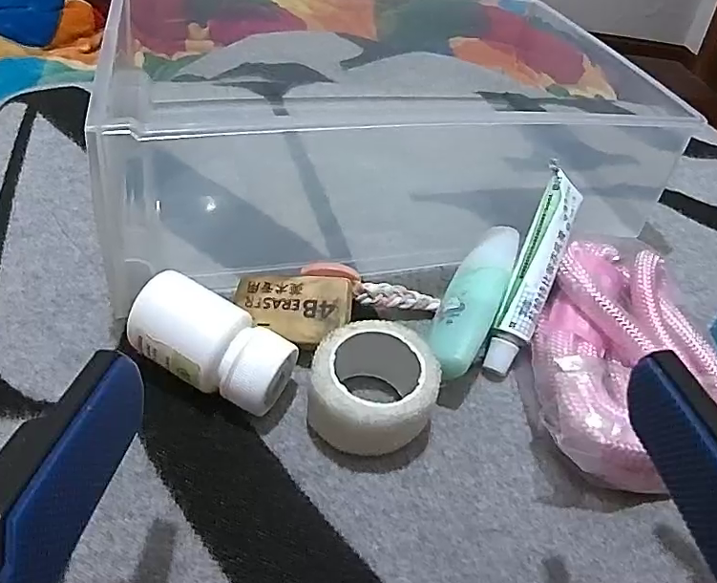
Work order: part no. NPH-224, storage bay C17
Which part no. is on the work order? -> The part no. on the work order is NPH-224.
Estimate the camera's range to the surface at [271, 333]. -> The camera is 17.7 cm from the surface at [271, 333].
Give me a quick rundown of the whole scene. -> A handful of small household items sits in front of a clear plastic bin on grey and black patterned fabric. There's a white bottle, an eraser, a tape roll, a green bottle, a tube and a bagged pink rope. Two blue and black gripper fingers come in from the left and right edges.
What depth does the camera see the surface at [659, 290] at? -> Estimated at 22.1 cm.
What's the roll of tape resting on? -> The grey and black fabric
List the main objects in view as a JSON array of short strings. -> ["clear plastic bin", "white bottle", "4B eraser", "roll of tape", "mint green bottle", "white and green tube", "pink rope in plastic bag", "twisted cord", "grey and black fabric", "multicoloured fabric", "blue and black gripper fingers"]
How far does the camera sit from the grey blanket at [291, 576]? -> The grey blanket at [291, 576] sits about 14.6 cm away.
